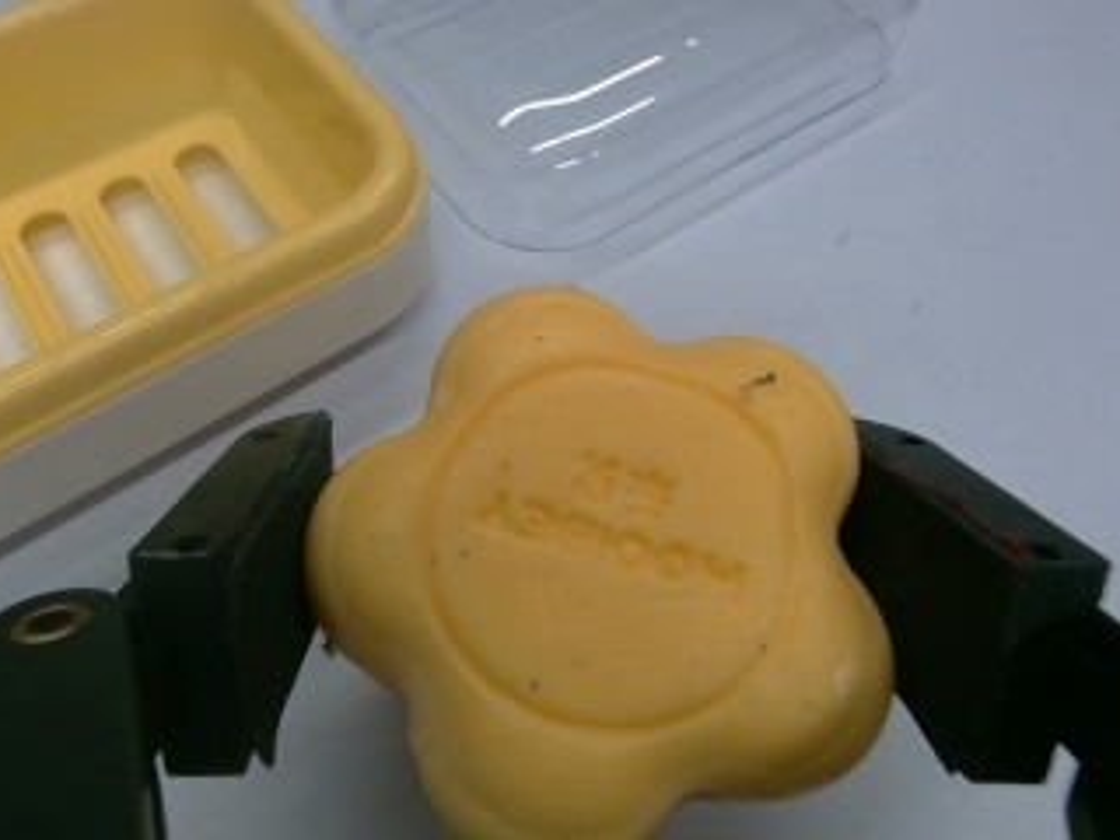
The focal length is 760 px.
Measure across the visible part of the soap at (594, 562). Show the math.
True size: about 5.3 cm
Endpoints: (321, 607), (836, 524)
Apparent size = sqrt((836 - 321)^2 + (607 - 524)^2) = 522 px
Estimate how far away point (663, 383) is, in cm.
7.4
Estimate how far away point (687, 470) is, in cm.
7.1
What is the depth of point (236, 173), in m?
0.166
